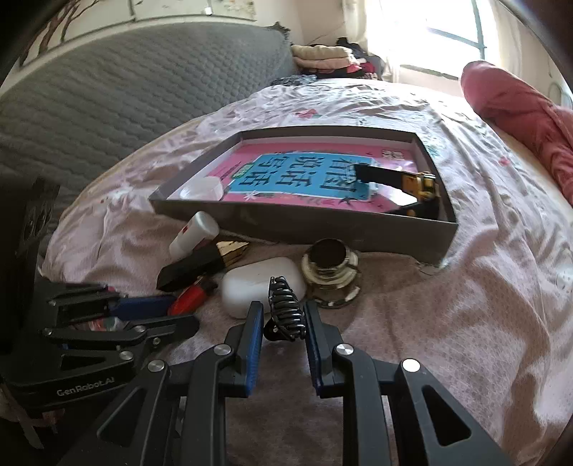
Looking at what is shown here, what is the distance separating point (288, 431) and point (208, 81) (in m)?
1.156

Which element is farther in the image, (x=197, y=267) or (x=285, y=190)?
(x=285, y=190)

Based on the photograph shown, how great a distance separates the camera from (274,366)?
11.1 centimetres

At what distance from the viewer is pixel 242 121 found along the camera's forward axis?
0.499 metres

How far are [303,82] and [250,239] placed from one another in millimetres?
1481

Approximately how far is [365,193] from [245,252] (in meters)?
0.130

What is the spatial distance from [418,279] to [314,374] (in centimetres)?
10.5

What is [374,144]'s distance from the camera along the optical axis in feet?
0.945

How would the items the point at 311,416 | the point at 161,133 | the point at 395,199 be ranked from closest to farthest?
the point at 311,416, the point at 395,199, the point at 161,133

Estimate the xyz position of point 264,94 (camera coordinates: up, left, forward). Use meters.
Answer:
(0.628, 0.081, 0.718)

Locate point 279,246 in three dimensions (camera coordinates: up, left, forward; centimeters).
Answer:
(0.4, 0.4, 18.1)

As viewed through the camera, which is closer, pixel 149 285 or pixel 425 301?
pixel 425 301

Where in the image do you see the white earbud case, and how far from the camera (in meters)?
(251, 285), 0.144 meters

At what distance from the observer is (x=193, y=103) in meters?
0.720

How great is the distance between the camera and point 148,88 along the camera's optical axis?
52.2 centimetres

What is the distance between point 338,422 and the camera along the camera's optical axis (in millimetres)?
84

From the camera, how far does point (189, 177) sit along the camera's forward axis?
27.8cm

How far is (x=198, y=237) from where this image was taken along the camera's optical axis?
174 mm
